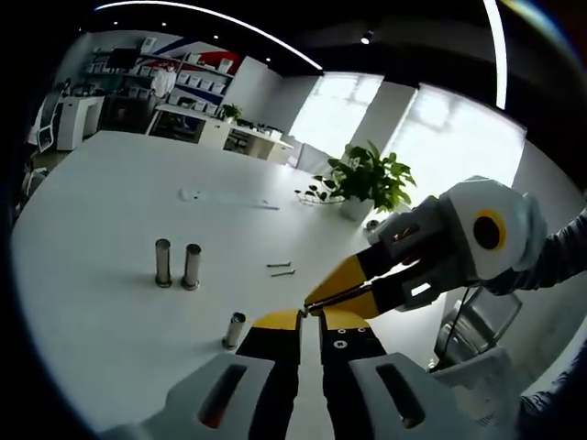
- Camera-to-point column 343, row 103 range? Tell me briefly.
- Depth: 3.147 m.
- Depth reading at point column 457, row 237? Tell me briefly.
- 0.112 m or so.
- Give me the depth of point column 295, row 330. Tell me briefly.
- Roughly 0.085 m.
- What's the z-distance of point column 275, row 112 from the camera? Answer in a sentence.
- Point column 275, row 112 sits about 4.530 m away.
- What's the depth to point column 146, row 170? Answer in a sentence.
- The camera is 0.395 m from point column 146, row 170.
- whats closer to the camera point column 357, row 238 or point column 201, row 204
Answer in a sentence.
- Point column 201, row 204 is closest.
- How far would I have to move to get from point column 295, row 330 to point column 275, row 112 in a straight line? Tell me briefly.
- About 5.435 m, straight-line.
